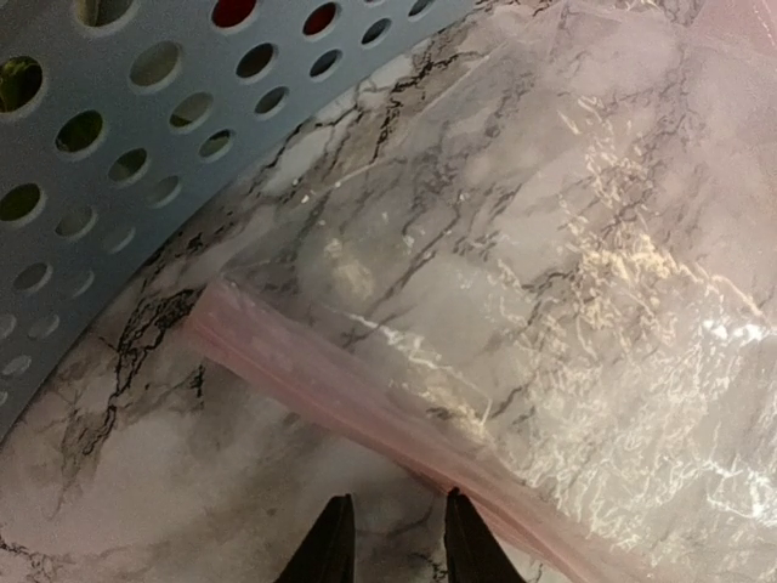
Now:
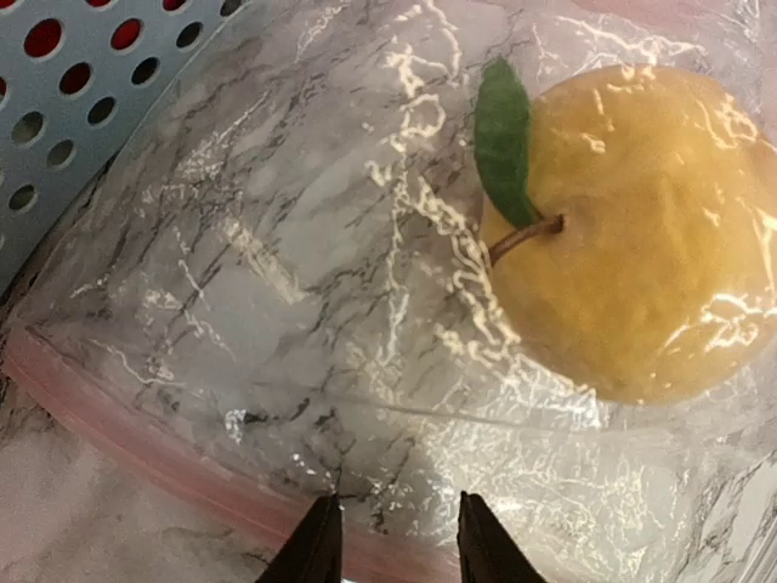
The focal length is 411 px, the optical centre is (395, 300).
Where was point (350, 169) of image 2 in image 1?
[564, 171]
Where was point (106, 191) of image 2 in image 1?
[298, 154]
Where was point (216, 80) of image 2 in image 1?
[423, 59]
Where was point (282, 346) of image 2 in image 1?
[493, 341]
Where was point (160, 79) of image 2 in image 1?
[381, 45]
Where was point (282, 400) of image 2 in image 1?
[485, 396]
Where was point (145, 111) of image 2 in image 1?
[355, 75]
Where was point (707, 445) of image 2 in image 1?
out of view
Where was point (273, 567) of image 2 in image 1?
on the gripper
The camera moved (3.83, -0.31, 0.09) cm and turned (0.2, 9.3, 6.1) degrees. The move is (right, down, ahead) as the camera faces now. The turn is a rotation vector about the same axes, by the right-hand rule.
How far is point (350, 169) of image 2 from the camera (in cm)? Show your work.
Same point in image 1: (564, 171)
Lens distortion: too large to triangulate
Estimated depth: about 11.1 cm
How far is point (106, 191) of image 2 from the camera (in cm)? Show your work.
Same point in image 1: (298, 154)
Lens distortion: too large to triangulate
Estimated depth: about 9.7 cm
